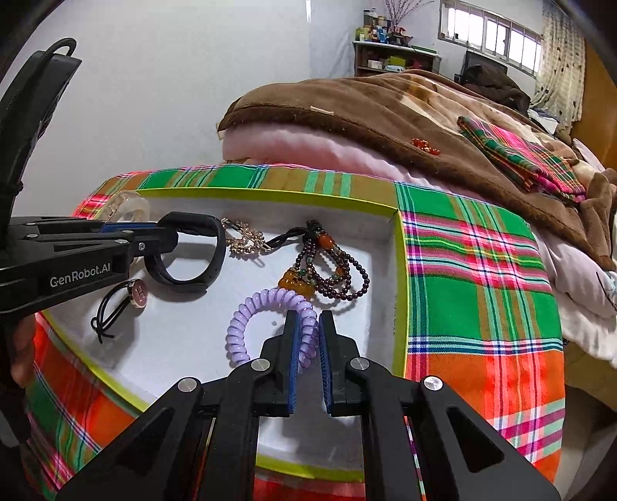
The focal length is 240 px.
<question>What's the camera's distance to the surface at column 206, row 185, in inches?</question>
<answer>approx. 8.7 in</answer>
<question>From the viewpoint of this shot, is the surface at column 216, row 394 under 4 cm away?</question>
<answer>no</answer>
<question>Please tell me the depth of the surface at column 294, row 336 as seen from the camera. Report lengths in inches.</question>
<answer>approx. 3.7 in</answer>
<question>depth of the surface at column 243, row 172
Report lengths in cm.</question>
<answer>approx. 23.1 cm</answer>
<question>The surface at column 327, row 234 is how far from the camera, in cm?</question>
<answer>approx. 16.6 cm</answer>
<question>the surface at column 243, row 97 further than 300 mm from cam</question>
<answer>yes</answer>
